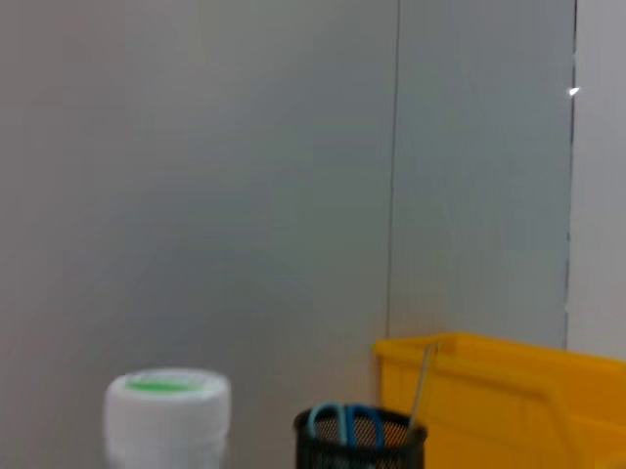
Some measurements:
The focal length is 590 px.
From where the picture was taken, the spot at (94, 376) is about 40.6 cm away.
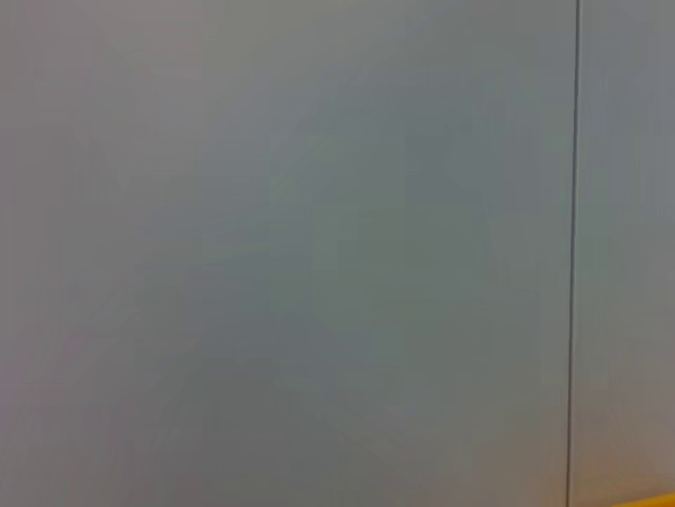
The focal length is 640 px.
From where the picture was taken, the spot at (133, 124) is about 28.7 cm away.
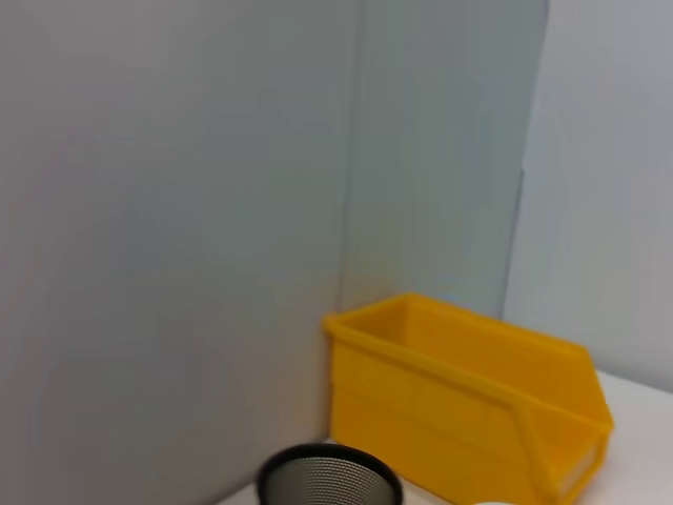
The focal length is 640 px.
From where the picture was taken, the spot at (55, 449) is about 38.1 cm away.
